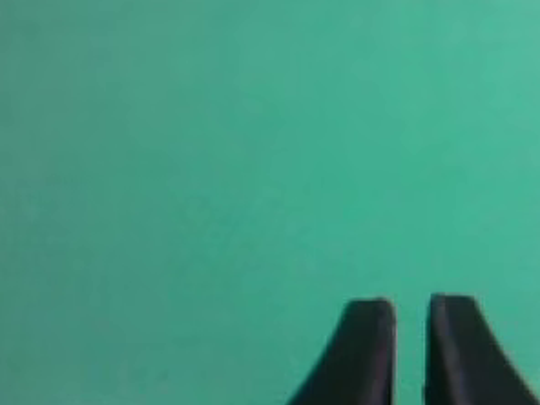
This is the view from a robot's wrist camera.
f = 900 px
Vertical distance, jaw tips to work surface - 21.6 cm.
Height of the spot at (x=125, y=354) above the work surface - 0.0 cm.
